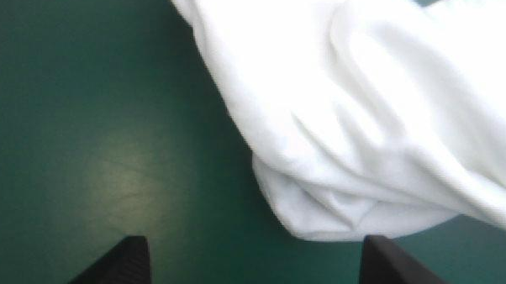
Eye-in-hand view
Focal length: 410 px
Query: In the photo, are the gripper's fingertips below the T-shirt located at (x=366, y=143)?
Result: yes
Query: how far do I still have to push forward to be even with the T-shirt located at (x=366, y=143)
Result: 22 millimeters
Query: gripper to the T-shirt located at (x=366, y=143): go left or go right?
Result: right
